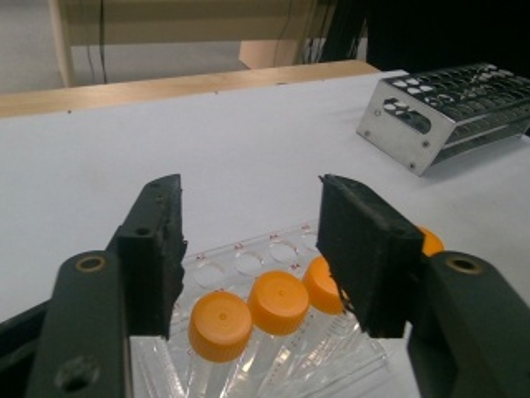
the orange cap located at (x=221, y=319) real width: 2 cm
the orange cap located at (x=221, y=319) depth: 12 cm
